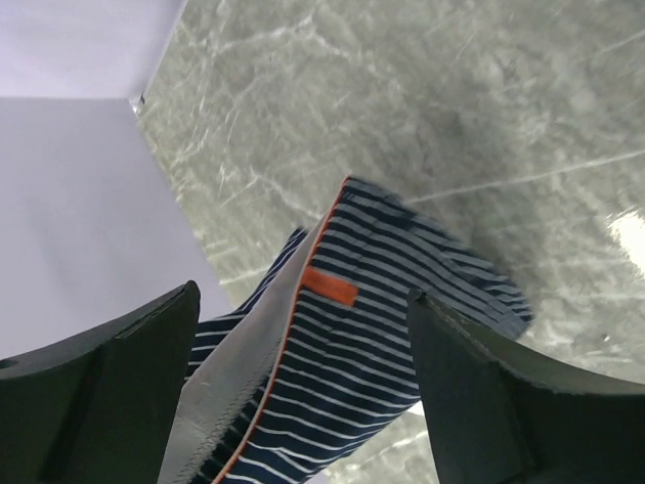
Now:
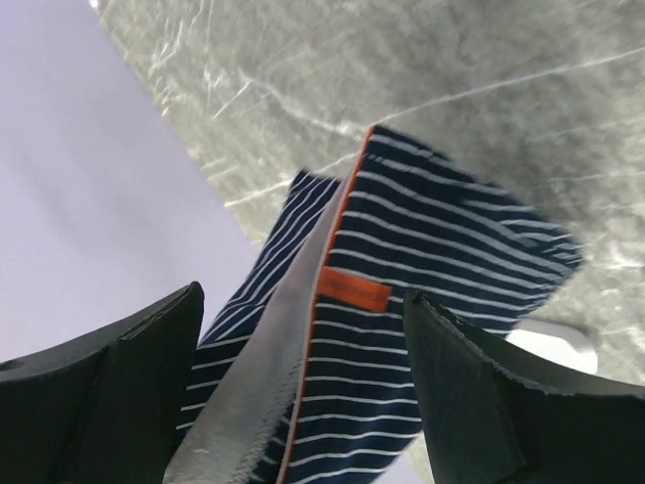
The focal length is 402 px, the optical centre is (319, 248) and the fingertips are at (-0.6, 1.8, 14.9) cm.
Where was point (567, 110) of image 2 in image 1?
[503, 213]
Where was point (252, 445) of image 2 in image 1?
[234, 401]
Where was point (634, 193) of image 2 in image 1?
[557, 280]
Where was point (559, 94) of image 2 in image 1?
[496, 201]
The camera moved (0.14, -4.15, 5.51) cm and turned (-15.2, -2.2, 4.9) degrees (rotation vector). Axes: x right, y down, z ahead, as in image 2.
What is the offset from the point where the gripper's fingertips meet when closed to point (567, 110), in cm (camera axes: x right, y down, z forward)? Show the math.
Match in image 1: (503, 213)
Lens distortion: small
With the camera's turn undone = (503, 213) rotated by (15.2, 2.2, -4.9) degrees = (527, 80)
Parallax in x = 527 - 567 = -40 px
Pixels from centre = 527 - 319 = 208 px
Depth = (focal length · move right - pixels from centre · move ahead) / parallax = (402 · 0.14 - 208 · 5.51) / (-40) = (56.28 - 1146.08) / (-40) = -1089.8 / (-40) = 27.2 cm
Right of the camera ≈ 17.1 cm
Down from the camera ≈ -9.5 cm
From the fingertips = (right, down, depth) - fingertips = (17.1, -9.5, 27.2) - (-0.6, 1.8, 14.9) = (17.7, -11.3, 12.3) cm
If I closed now, would that point be between the fingertips? no
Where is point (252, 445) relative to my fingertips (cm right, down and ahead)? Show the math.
Match in image 1: (234, 401)
Lens distortion: small
With the camera's turn undone = (234, 401) rotated by (15.2, 2.2, -4.9) degrees = (263, 293)
Parallax in y = 293 - 445 = -152 px
Pixels from centre = 293 - 248 = 45 px
Depth = (focal length · move down - pixels from centre · move ahead) / parallax = (402 · (-4.15) - 45 · 5.51) / (-152) = (-1668.3 - 247.95) / (-152) = -1916.25 / (-152) = 12.6 cm
Right of the camera = (x - centre x) · depth / focal length = (252 - 319) · 12.6 / 402 = -2.1 cm
Down from the camera = (y - centre y) · depth / focal length = (445 - 248) · 12.6 / 402 = 6.2 cm
From the fingertips = (right, down, depth) - fingertips = (-2.1, 6.2, 12.6) - (-0.6, 1.8, 14.9) = (-1.5, 4.4, -2.3) cm
If I closed now, would that point be between the fingertips? maybe
